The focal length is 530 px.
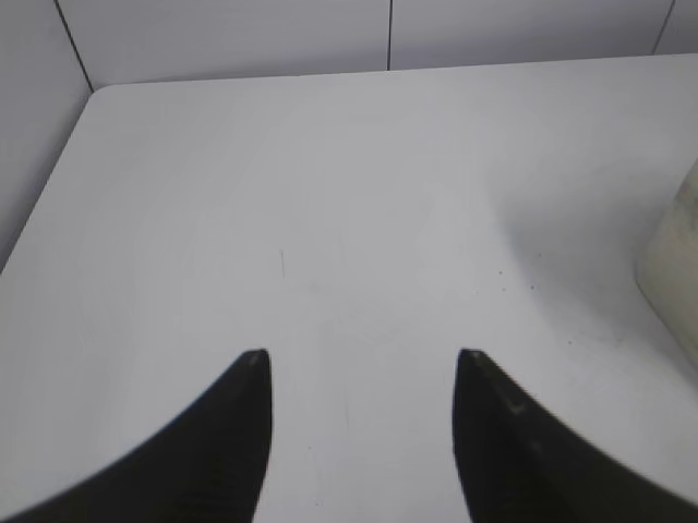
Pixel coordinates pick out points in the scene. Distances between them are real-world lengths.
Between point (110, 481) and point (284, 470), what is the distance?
302mm

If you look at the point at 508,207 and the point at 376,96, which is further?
the point at 376,96

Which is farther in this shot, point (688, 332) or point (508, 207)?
point (508, 207)

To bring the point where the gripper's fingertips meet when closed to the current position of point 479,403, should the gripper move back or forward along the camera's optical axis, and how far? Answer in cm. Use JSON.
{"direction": "back", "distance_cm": 2.3}

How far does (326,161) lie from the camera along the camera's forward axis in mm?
572

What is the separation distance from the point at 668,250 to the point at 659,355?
8.6 centimetres

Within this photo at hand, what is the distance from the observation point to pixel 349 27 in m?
0.695

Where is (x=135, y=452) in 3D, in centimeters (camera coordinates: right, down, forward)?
(-3.1, 3.0, 7.8)

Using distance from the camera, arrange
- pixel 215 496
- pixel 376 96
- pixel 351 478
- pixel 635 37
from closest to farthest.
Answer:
pixel 215 496, pixel 351 478, pixel 376 96, pixel 635 37

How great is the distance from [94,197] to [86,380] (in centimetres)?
21.3

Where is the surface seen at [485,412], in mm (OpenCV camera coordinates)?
(24, 29, 94)

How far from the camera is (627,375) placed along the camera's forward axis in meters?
0.393

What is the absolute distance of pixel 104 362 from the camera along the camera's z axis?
40.7cm

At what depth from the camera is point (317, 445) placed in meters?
0.360

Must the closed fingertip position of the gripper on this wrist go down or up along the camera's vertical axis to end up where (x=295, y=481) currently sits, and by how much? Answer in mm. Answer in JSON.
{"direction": "down", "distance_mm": 116}

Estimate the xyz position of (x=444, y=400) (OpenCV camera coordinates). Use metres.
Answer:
(0.068, 0.111, 0.381)

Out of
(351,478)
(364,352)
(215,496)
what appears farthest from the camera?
(364,352)

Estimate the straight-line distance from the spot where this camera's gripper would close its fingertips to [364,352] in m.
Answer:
0.293

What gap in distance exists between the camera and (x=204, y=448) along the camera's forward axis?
0.257 ft

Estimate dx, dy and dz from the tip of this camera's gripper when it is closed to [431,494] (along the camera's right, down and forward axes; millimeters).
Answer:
(49, 121, 217)

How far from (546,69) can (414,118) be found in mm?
208

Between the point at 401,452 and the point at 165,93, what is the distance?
0.526m

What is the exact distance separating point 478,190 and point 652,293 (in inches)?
7.29

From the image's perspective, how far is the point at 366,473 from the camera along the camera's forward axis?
34.7 cm

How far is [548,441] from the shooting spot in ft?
0.264

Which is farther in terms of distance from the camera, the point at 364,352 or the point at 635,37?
the point at 635,37

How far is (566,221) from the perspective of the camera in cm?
50.3
